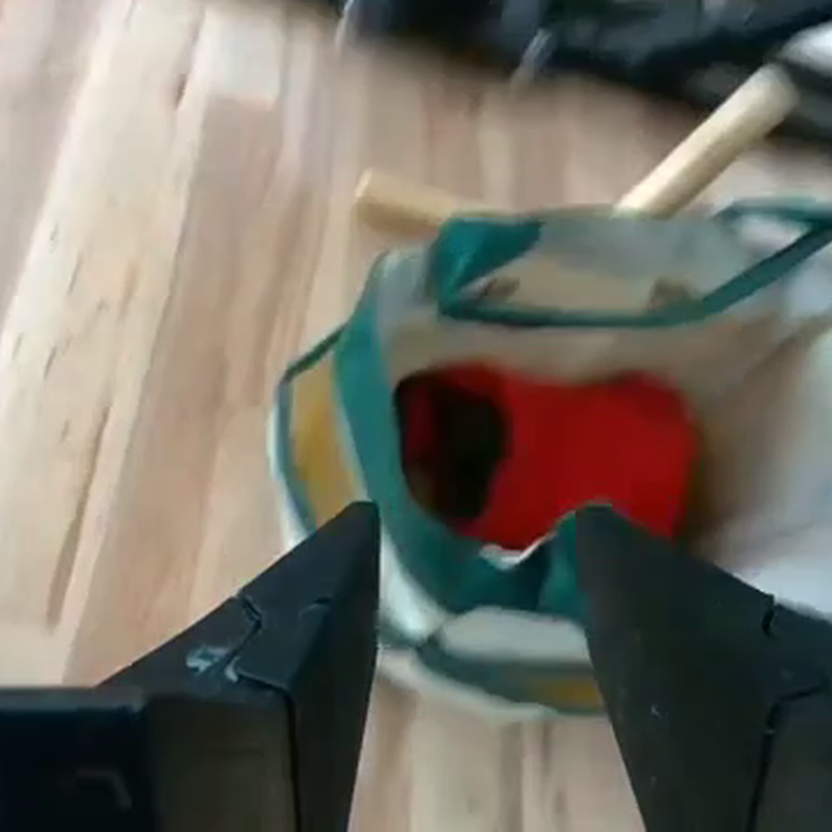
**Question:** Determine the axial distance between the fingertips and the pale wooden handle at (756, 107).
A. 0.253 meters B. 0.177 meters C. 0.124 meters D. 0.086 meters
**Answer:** B

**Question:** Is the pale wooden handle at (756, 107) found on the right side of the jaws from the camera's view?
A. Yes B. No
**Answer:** A

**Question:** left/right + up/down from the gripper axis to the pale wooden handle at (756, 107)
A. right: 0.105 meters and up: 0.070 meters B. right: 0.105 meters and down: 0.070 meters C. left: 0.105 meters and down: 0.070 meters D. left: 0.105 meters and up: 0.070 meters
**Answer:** A

